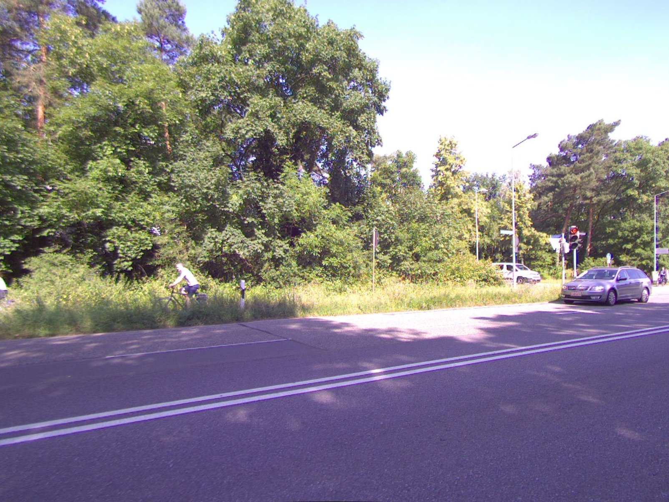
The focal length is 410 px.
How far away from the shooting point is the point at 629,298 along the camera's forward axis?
16690 millimetres

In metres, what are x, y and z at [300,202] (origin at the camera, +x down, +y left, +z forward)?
(-2.19, 1.59, 19.32)

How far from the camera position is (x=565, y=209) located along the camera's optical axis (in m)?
49.0

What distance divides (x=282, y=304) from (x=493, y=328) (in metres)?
5.81

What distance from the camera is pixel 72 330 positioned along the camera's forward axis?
29.7ft

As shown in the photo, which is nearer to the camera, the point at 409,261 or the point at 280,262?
the point at 280,262

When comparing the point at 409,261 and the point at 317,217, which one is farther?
the point at 409,261

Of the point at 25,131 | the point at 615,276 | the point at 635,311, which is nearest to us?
the point at 635,311

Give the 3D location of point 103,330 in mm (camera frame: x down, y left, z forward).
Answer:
(1716, 5202, 9297)

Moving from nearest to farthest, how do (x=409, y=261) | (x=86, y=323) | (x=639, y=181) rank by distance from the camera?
(x=86, y=323) < (x=409, y=261) < (x=639, y=181)

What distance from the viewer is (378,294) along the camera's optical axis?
45.1 feet

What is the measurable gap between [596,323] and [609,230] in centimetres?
4410

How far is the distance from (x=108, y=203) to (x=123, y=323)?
7835mm

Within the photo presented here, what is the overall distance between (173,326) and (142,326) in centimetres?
70

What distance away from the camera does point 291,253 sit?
60.0 feet

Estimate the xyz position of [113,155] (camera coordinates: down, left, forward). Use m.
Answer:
(-3.58, 8.64, 16.12)

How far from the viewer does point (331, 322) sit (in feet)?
32.4

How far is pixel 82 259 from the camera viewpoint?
1531 centimetres

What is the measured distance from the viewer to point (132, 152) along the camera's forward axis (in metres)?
17.9

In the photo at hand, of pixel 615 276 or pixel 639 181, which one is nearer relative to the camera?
pixel 615 276

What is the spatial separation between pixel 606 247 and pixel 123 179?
50429 mm

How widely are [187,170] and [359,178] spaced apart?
12.9 meters

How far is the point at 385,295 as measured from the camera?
13806 mm
